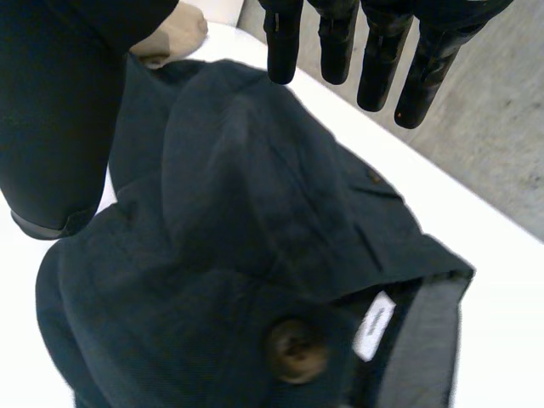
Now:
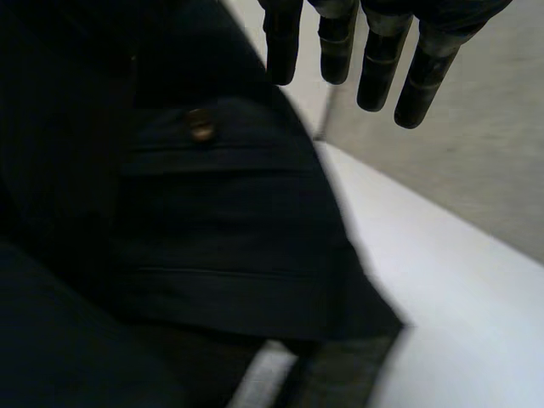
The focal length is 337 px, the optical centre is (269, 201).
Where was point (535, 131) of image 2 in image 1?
[416, 38]
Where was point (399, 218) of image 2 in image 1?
[311, 105]
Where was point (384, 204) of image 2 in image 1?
[299, 93]
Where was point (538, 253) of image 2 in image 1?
[404, 134]
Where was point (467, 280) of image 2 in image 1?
[357, 150]
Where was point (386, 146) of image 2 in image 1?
[301, 40]
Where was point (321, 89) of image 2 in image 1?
out of view
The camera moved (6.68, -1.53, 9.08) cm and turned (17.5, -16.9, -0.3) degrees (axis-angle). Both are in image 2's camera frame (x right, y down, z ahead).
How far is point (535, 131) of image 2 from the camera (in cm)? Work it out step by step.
Same point in image 1: (416, 38)
Lens distortion: small
Without the rotation = (416, 38) rotated by (-17.5, 16.9, 0.3) degrees = (533, 135)
Parallax in y = 135 - 131 = 4 px, too small to triangulate
Depth ~ 49.0 cm
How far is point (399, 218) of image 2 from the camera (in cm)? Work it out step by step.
Same point in image 1: (311, 105)
Lens distortion: small
Without the rotation = (311, 105) rotated by (-17.5, 16.9, 0.3) degrees = (416, 208)
Parallax in x = 416 - 399 = 17 px
Pixels from centre = 416 - 269 = 147 px
Depth = (focal length * move right - pixels from centre * move ahead) / parallax = (337 * 6.68 - 147 * 9.08) / 17 = (2251.16 - 1334.76) / 17 = 916.4 / 17 = 53.9 cm
